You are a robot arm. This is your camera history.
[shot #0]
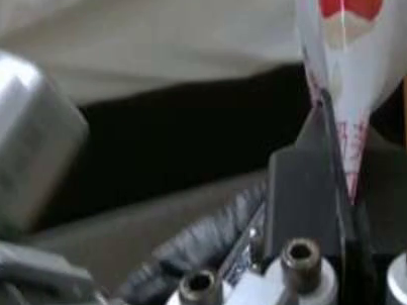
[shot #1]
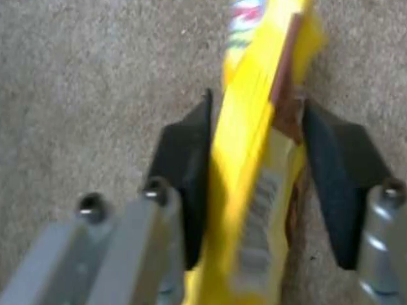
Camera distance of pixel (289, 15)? 105mm
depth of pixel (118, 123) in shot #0 820mm
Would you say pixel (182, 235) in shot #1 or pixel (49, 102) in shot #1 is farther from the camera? Pixel (49, 102) in shot #1
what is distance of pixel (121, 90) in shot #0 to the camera 799mm
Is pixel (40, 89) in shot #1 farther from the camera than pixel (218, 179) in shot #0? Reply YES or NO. NO
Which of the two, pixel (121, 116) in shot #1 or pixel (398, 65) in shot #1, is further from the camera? Pixel (121, 116) in shot #1
